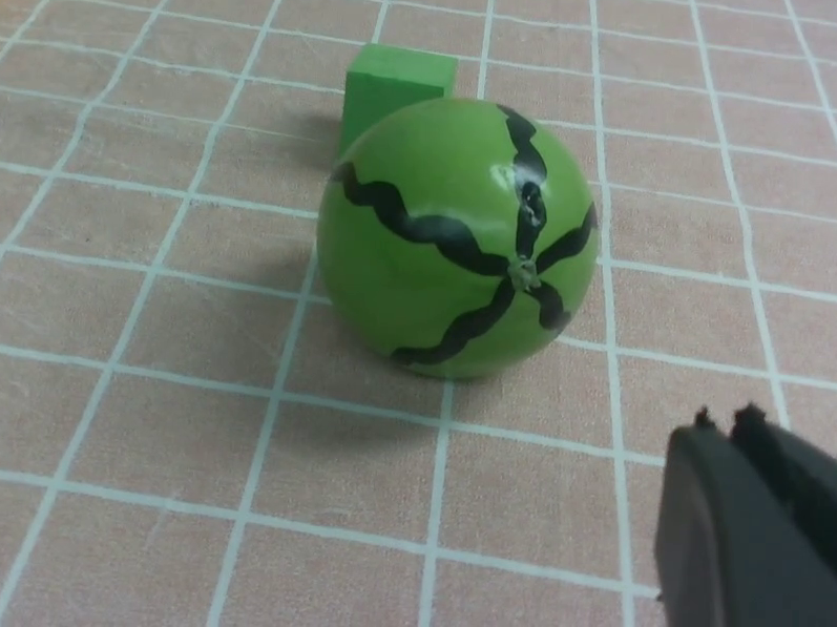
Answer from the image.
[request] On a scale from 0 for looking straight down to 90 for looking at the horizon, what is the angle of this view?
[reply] approximately 45 degrees
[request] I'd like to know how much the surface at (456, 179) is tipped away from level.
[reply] approximately 29 degrees
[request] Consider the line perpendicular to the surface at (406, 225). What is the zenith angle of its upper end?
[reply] approximately 53 degrees
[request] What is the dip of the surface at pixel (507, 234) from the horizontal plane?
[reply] approximately 41 degrees
